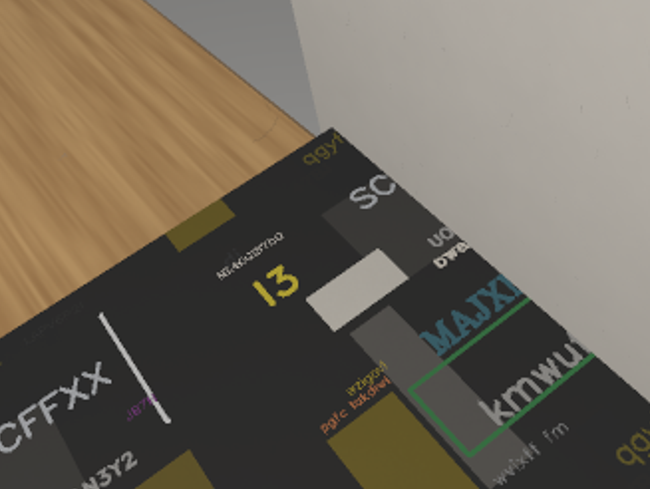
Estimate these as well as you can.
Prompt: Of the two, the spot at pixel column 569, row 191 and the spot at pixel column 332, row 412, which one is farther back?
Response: the spot at pixel column 569, row 191

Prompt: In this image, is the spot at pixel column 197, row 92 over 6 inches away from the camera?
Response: yes

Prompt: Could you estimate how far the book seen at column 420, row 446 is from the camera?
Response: 5.0 inches

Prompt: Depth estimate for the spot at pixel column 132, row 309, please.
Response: 6.2 inches

